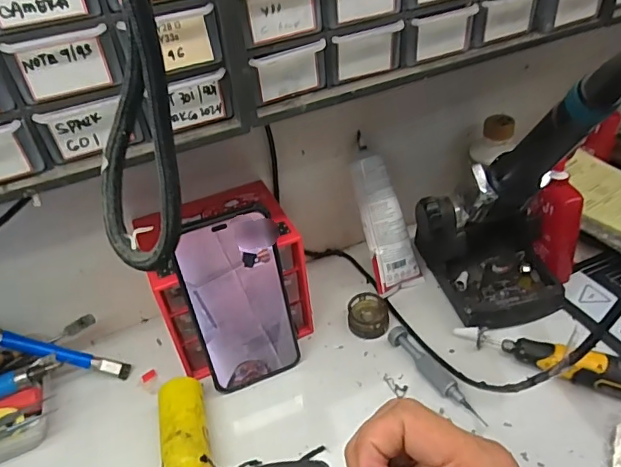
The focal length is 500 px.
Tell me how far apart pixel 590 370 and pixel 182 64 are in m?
0.377

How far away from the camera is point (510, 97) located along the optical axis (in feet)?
1.844

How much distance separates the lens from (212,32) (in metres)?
0.276

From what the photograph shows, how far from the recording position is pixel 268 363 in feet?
1.432

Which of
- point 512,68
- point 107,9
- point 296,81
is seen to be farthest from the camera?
point 512,68

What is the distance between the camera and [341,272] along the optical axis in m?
0.548

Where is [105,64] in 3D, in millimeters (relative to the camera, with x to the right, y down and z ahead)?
(-108, -89, 265)

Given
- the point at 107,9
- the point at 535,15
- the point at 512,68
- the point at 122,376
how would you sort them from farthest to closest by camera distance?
1. the point at 512,68
2. the point at 122,376
3. the point at 535,15
4. the point at 107,9

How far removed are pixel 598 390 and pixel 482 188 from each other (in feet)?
0.601

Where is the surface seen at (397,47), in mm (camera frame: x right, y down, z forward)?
(58, -124, 333)

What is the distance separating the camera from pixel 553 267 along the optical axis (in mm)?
487

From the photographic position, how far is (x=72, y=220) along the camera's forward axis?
43.6cm

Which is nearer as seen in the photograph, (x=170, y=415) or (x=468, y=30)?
(x=468, y=30)

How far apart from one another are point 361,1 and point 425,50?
0.061 m

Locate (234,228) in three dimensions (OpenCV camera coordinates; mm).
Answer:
(-56, -4, 369)

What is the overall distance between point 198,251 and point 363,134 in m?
0.219

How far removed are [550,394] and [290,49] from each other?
334 millimetres

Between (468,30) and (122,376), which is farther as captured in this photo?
(122,376)

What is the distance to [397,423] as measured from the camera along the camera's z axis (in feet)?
0.795

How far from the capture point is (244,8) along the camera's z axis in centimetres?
27.9

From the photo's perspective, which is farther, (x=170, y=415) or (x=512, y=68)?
(x=512, y=68)

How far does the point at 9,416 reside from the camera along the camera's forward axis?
401 millimetres

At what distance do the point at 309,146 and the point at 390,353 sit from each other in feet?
0.683
